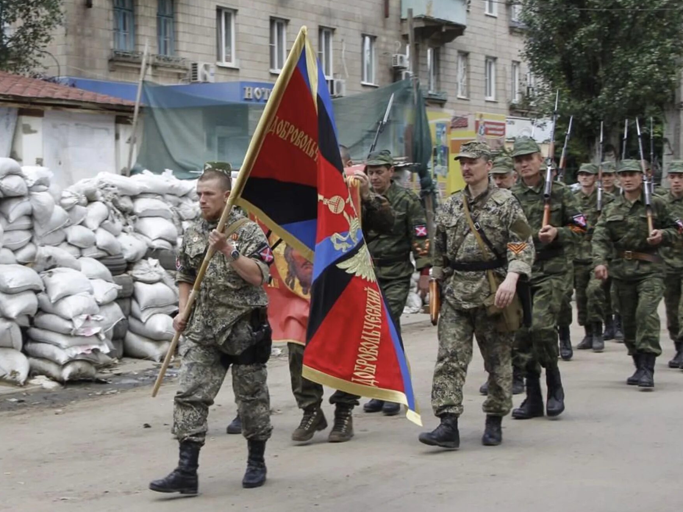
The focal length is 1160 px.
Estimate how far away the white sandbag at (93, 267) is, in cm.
1078.9
